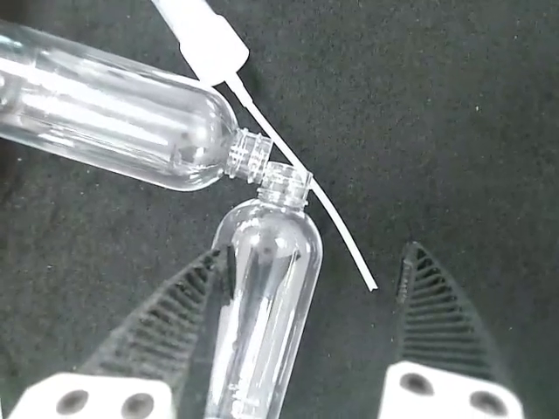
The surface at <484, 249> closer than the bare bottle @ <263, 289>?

no

